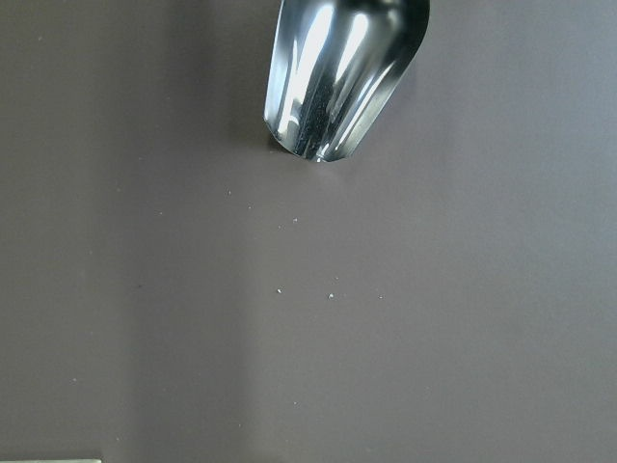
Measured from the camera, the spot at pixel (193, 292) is 34 cm away.
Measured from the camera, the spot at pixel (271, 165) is 34 cm away.
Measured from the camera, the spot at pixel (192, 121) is 33 cm away.
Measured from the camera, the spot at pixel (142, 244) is 34 cm away.
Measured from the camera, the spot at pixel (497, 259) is 34 cm away.
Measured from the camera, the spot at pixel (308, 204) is 34 cm away.
